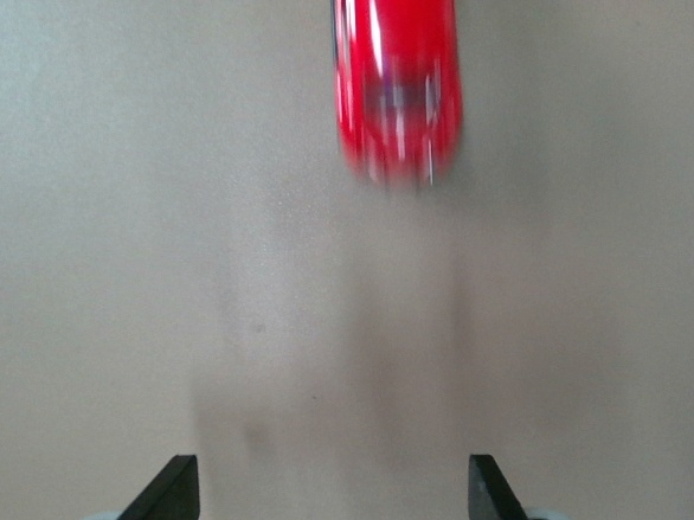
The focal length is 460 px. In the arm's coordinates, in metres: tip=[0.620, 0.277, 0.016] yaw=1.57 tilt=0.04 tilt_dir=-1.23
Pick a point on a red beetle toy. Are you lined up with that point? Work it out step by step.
Red beetle toy: pixel (396, 46)
Spot straight below the gripper: (341, 432)
Error right in the image ≈ 0.024 m
Error up in the image ≈ 0.141 m
Image right, in the arm's axes = (cos(yaw), sin(yaw)) = (cos(1.57), sin(1.57)) = (0.001, 1.000)
Image up, in the arm's axes = (-sin(yaw), cos(yaw)) = (-1.000, 0.001)
Move = error right * image right + error up * image up = 0.024 * (0.001, 1.000) + 0.141 * (-1.000, 0.001) = (-0.141, 0.024) m
New position = tip + move = (0.620, 0.277) + (-0.141, 0.024) = (0.479, 0.301) m
Distance to move = sqrt((-0.141)^2 + 0.024^2) = 0.143 m
Lined up (within 0.02 m)? 0.143 >= 0.02, so no
